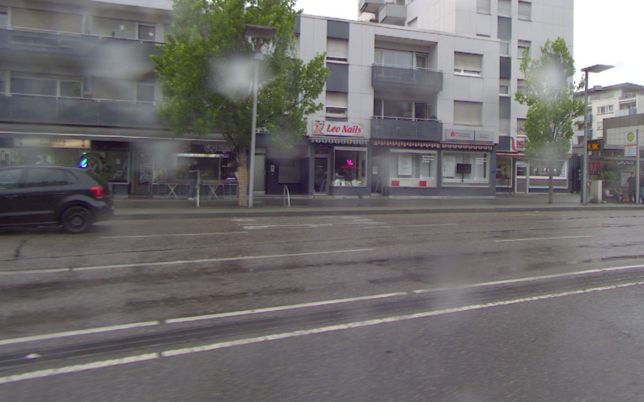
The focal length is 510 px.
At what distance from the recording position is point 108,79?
24923 mm

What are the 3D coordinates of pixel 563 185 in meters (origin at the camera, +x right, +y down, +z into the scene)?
(18.27, -1.09, 36.71)

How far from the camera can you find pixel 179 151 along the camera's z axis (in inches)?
1172

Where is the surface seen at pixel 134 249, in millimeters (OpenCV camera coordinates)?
(-2933, 719, 8362)

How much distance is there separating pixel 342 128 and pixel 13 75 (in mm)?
15417

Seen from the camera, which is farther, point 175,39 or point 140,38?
point 140,38

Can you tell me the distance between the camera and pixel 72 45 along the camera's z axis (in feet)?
75.5

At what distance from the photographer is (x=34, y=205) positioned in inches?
436

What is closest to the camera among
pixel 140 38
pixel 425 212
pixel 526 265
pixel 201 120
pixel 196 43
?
pixel 526 265

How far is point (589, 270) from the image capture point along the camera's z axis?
6.90 m

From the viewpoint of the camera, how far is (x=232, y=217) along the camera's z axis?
1261 centimetres

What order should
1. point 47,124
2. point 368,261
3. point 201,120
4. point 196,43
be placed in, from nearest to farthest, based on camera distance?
point 196,43
point 201,120
point 47,124
point 368,261

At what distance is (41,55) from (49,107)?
2.84m

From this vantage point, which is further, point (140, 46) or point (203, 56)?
point (140, 46)

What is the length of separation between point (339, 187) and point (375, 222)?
14.8 metres

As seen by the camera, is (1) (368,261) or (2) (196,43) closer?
(2) (196,43)

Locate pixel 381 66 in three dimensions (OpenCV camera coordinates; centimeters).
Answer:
(327, -701, 2690)

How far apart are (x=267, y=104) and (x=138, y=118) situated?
25.9 feet

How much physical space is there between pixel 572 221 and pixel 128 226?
1095 cm

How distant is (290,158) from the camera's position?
2840 cm

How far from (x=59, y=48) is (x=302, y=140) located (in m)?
11.8

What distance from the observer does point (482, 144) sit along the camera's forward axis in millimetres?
29139

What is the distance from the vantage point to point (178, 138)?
24.7 metres
